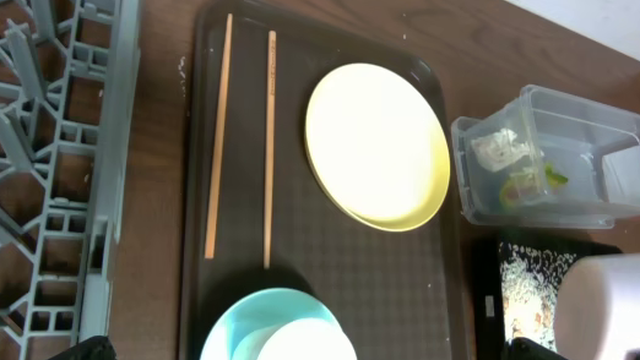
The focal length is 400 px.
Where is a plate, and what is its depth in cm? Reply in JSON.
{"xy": [374, 132], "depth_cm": 43.9}
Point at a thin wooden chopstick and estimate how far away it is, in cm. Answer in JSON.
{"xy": [227, 36], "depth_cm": 38.0}
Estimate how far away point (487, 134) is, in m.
0.47
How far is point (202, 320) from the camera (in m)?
0.32
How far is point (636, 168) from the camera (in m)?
0.57
